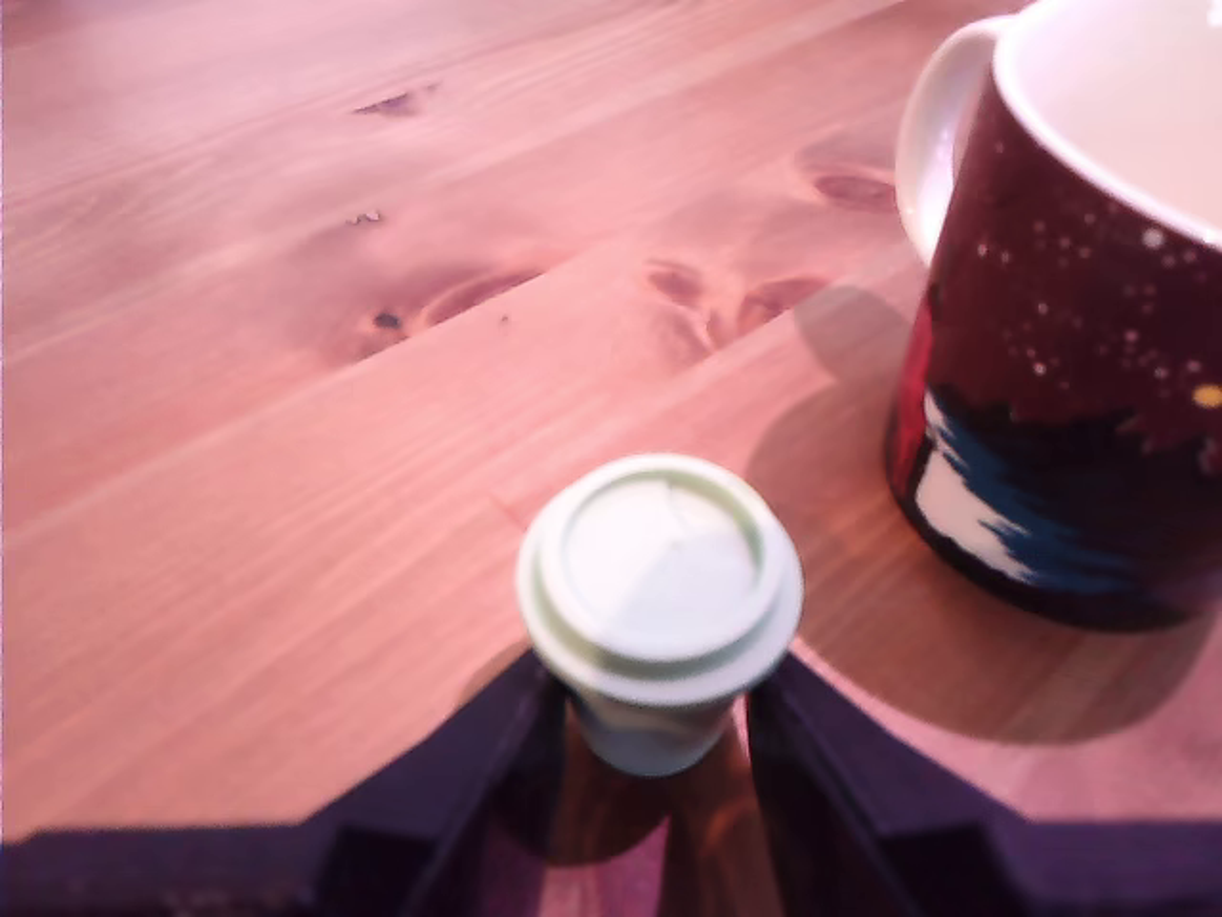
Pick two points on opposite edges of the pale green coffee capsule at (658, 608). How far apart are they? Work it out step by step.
Physical span ≈ 3.3 cm
Endpoints: (552, 671), (786, 534)
Span in the image = √((786 - 552)² + (671 - 534)²) = 271 px
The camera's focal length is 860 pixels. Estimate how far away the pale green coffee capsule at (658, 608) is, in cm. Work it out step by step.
Depth = focal length × physical span / span in the image = 860 × 3.3 / 271 = 10.5 cm
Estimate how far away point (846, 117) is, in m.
0.27
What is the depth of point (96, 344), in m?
0.19
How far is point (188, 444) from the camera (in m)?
0.17
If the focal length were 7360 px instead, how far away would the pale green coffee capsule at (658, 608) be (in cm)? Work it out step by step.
Depth = focal length × physical span / span in the image = 7360 × 3.3 / 271 = 89.6 cm
